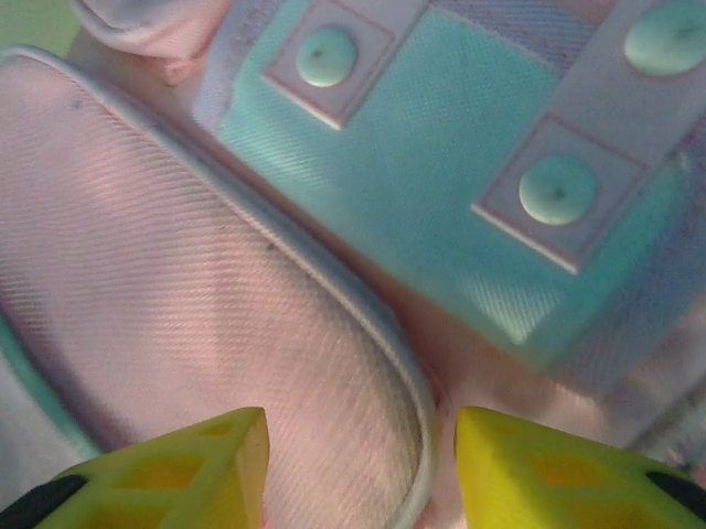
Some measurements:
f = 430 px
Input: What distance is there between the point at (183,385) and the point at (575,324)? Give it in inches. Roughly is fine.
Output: 4
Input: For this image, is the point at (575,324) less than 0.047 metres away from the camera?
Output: No.
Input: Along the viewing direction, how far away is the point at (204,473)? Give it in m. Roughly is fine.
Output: 0.06
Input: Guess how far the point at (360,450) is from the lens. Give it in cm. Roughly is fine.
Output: 10
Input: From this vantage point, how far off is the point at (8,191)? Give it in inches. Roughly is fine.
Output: 6
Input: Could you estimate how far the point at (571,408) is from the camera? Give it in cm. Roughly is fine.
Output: 9
